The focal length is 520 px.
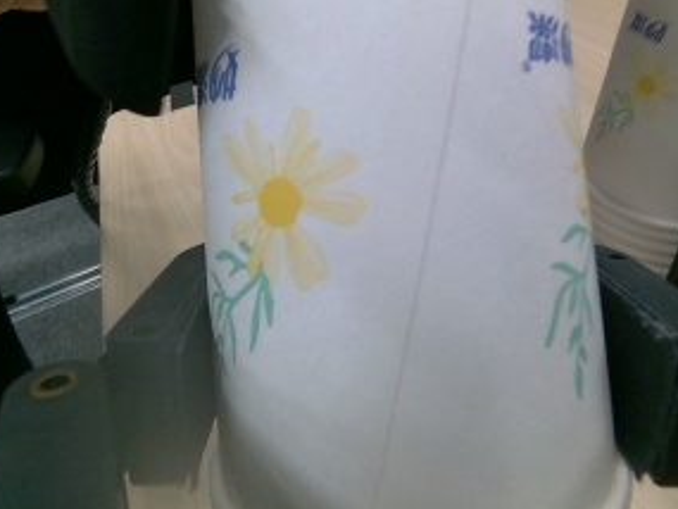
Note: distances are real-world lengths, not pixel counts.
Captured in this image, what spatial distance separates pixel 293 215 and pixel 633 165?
14.5 cm

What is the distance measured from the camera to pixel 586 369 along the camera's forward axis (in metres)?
0.071

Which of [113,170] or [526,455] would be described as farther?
[113,170]

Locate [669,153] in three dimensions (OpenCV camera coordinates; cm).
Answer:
(10.2, -3.1, 15.5)

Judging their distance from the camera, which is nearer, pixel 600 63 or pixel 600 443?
pixel 600 443

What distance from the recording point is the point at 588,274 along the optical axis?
0.071 metres

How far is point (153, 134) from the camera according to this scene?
15.53 inches

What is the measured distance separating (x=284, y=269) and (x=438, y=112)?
0.027 metres

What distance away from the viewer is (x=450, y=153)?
62 millimetres

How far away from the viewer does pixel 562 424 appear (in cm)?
6.9

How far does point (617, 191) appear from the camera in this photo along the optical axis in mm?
174

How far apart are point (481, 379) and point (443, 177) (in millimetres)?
26

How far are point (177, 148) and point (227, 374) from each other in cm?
32.9

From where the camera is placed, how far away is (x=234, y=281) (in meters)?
0.070

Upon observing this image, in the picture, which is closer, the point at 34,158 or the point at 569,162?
the point at 569,162

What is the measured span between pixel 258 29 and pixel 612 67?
145mm

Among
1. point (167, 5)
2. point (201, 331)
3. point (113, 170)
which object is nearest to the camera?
point (167, 5)

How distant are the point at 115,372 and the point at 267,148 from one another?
0.035 m

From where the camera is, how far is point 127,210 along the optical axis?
12.89 inches

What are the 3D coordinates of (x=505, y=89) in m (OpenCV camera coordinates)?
(0.021, -0.021, 0.063)

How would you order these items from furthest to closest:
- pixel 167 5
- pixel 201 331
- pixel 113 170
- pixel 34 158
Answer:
1. pixel 113 170
2. pixel 34 158
3. pixel 201 331
4. pixel 167 5

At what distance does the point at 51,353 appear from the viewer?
1146 mm

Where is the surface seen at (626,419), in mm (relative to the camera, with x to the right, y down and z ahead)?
(43, 25, 77)
